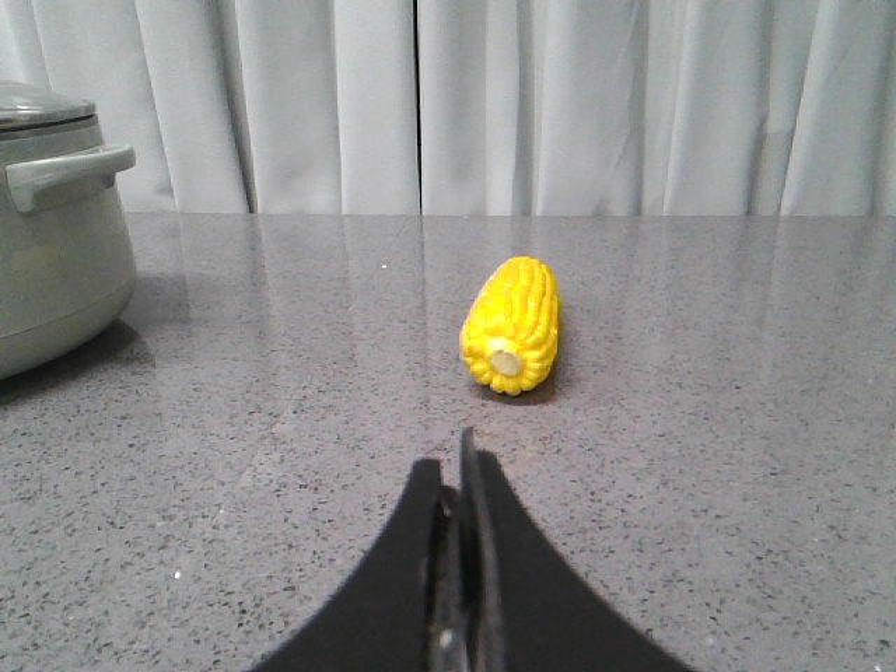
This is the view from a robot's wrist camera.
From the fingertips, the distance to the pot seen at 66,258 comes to 34.3 cm.
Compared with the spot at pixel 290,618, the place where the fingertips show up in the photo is higher.
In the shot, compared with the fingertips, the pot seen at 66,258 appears higher.
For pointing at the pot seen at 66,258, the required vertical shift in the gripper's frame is down.
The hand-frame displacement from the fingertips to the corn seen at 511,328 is 3.0 cm to the right, 5.5 cm down and 22.7 cm forward.
